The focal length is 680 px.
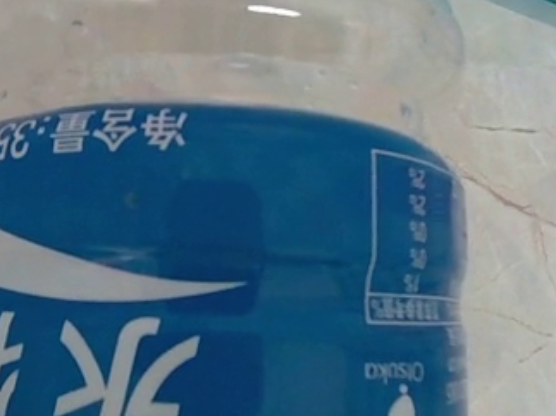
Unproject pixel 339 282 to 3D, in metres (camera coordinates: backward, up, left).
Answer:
(-0.067, -0.007, -0.006)

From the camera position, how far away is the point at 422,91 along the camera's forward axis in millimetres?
146

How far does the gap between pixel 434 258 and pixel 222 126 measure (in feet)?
0.091

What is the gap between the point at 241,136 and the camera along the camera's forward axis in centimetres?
6.4

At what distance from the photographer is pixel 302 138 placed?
66 mm

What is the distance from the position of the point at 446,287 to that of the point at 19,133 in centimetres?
4.9

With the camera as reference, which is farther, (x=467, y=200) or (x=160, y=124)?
(x=467, y=200)

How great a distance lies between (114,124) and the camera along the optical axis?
0.064 m

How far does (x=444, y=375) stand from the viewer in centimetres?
7.6

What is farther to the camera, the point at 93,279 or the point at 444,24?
the point at 444,24

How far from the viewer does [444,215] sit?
78 mm

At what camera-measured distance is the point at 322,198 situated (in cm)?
6.6

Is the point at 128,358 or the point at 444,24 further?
the point at 444,24

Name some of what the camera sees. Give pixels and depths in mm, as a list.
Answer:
- blue label [195, 377]: 60 mm

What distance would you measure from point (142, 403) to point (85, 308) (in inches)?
0.40

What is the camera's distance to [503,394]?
0.140 m

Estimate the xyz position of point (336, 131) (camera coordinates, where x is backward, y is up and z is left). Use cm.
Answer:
(-6.9, 0.8, -0.6)
